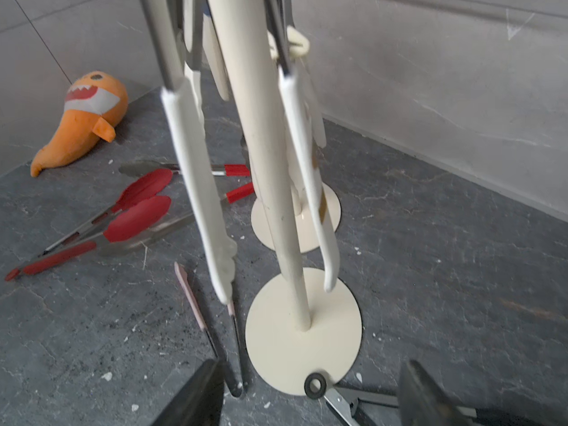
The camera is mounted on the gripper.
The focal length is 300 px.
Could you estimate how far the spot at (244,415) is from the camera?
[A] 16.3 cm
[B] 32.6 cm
B

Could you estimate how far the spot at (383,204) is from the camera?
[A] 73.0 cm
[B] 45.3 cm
B

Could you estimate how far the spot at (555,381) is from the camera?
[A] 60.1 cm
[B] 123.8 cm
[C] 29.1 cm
C

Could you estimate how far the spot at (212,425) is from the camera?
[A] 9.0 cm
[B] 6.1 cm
A

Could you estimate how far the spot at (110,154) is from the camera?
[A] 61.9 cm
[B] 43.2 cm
A

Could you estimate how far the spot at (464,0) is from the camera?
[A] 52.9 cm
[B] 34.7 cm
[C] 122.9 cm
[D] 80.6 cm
B

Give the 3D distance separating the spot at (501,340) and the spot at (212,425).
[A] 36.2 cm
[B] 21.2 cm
A

